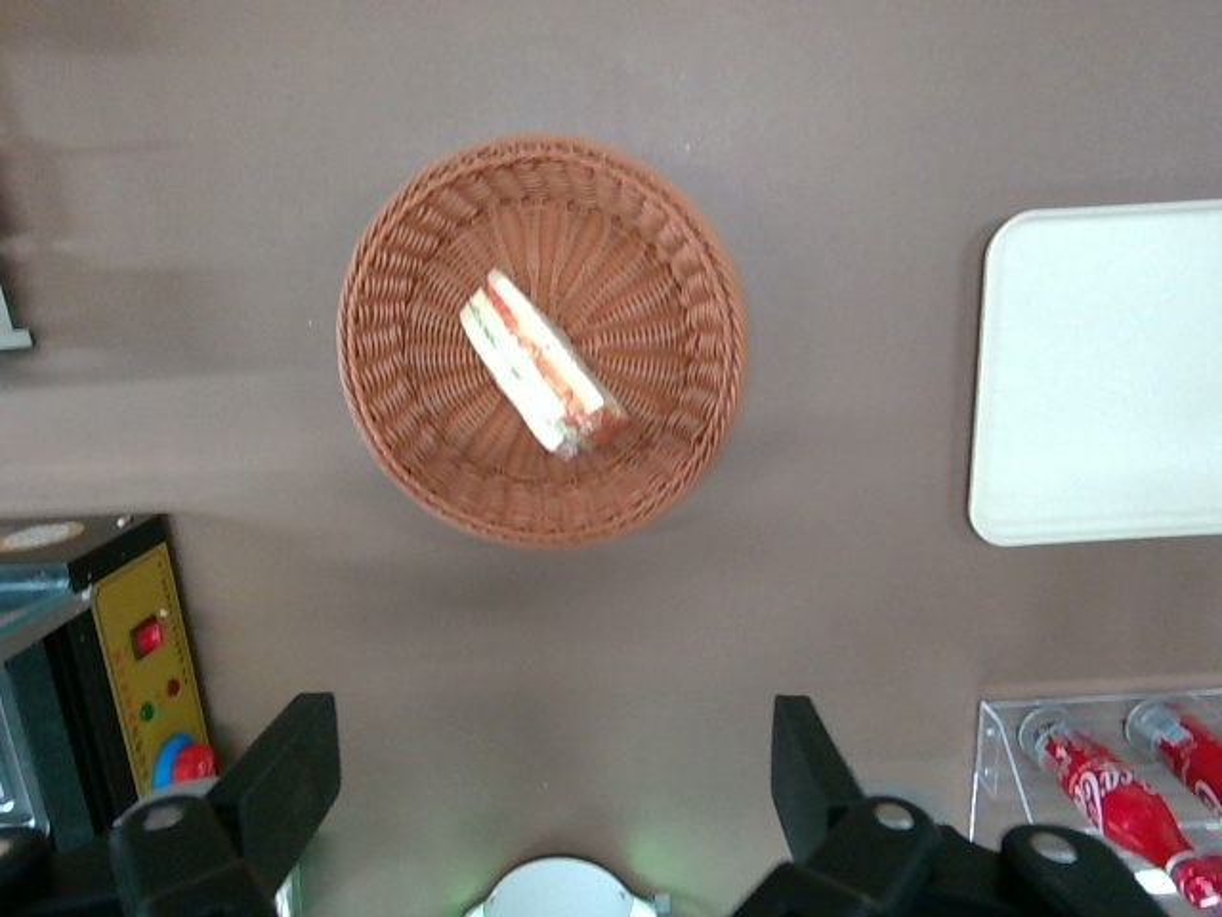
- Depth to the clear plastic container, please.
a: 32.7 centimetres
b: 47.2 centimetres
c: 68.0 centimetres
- c
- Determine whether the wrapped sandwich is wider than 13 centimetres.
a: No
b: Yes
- a
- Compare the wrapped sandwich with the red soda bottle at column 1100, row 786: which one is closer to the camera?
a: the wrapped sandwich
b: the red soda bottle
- a
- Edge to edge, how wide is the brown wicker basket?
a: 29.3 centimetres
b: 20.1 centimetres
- a
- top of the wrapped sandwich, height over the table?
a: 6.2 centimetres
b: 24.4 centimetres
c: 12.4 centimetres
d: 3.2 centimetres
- c
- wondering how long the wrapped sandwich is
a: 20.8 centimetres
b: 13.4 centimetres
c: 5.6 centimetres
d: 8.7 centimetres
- b
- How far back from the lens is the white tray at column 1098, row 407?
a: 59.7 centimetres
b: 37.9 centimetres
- a
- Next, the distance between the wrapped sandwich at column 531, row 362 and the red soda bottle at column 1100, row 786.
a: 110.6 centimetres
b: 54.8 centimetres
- b
